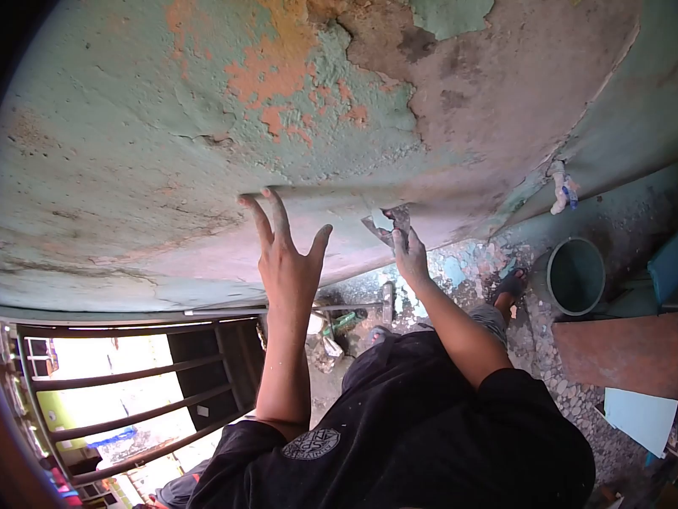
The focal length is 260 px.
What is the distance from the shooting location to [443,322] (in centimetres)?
44.2

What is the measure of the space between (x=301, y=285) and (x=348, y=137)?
17.2 centimetres

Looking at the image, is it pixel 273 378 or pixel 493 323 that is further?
pixel 493 323

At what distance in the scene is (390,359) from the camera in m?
0.471

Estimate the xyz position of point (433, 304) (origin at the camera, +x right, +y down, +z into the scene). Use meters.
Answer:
(0.180, 0.097, 0.471)

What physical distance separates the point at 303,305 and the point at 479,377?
31.4 centimetres

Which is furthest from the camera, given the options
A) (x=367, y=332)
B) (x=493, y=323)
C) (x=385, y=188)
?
(x=367, y=332)

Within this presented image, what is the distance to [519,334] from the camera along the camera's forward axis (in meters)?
1.136

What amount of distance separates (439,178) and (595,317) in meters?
1.319

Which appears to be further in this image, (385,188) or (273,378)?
(385,188)

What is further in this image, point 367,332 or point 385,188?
point 367,332

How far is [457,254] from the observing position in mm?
1273

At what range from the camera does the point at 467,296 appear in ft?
4.095

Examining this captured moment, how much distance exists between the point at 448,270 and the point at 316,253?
1.143 meters

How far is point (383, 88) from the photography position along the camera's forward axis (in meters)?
0.176

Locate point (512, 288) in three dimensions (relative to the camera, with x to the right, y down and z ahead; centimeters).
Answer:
(89.7, 18.7, 113.3)

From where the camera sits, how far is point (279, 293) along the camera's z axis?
0.302m

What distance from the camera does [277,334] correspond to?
31.0 centimetres

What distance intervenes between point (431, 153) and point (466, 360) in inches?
13.40

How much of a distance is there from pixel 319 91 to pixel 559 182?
1.603 ft

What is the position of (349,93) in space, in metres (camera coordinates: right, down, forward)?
(0.004, -0.126, 0.177)

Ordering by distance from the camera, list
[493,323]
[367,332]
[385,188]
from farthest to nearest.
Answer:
1. [367,332]
2. [493,323]
3. [385,188]

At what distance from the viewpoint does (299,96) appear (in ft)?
0.559
